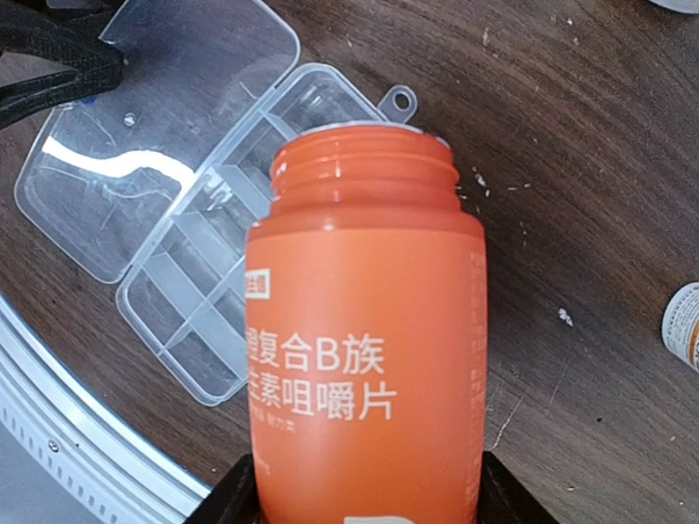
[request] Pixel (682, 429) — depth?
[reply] around 13.2cm
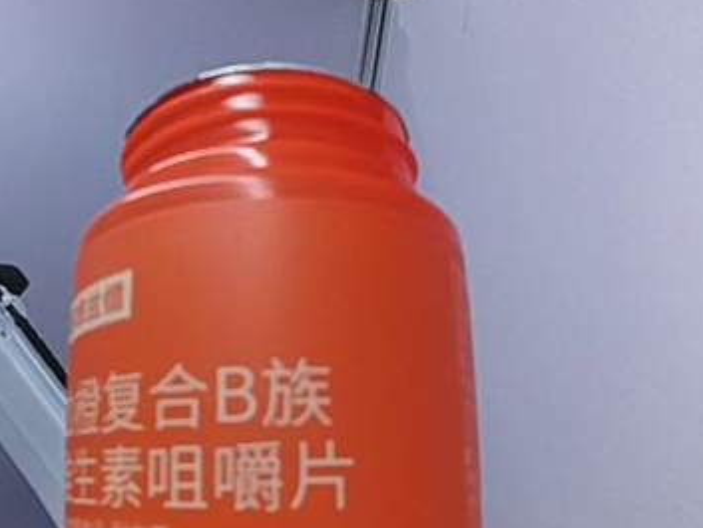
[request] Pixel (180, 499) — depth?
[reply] around 5.9cm
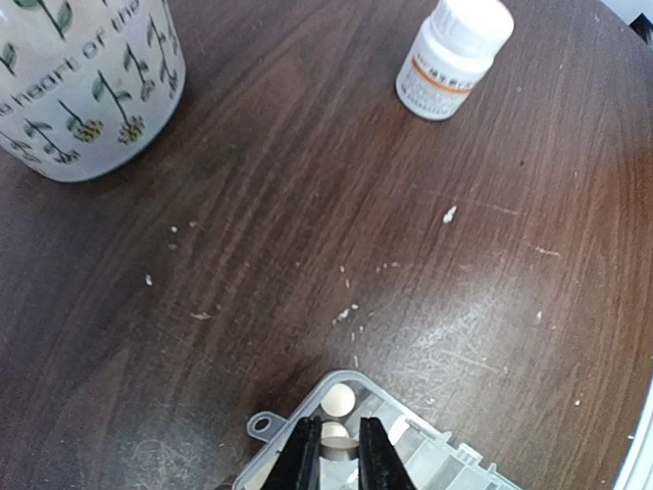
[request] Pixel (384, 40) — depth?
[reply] around 15.6cm
